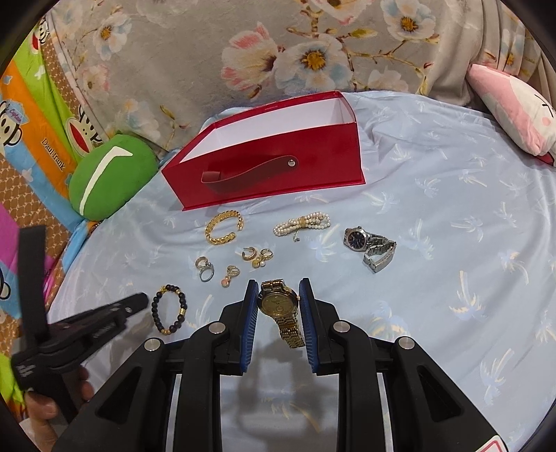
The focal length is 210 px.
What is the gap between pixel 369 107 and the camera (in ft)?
1.336

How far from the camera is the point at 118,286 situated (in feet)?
0.936

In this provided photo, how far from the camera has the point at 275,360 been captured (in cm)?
15.8

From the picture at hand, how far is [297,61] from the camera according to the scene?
446mm

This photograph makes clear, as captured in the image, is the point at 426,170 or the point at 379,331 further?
the point at 426,170

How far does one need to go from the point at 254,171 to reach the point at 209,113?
46.2cm

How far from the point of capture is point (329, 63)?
441 millimetres

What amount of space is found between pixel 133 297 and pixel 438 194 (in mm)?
385

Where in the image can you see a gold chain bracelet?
(224, 228)

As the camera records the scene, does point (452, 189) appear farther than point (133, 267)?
No

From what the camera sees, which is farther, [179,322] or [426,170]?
[426,170]

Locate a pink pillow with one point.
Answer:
(511, 107)

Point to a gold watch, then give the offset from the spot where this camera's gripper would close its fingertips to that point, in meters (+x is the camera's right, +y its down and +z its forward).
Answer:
[278,302], offset (-0.002, -0.001, -0.022)

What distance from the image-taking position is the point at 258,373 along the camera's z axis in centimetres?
15.2

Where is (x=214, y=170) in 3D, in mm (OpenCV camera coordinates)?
(-99, -97, 312)

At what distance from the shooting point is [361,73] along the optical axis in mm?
455

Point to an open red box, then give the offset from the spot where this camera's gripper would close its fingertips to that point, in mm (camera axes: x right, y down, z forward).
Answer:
[263, 173], offset (-23, -119, 161)

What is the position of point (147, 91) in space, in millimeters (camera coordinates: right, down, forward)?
(-413, -444, 472)

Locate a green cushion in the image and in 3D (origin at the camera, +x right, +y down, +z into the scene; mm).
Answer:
(107, 177), at (-559, -182, 518)

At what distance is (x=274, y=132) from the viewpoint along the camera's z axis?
48.9 centimetres

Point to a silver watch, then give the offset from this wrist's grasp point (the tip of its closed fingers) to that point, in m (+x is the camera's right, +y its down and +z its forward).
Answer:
(368,243), offset (0.088, -0.027, 0.075)

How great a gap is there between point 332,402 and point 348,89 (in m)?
0.696

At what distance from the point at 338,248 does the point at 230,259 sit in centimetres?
12.9
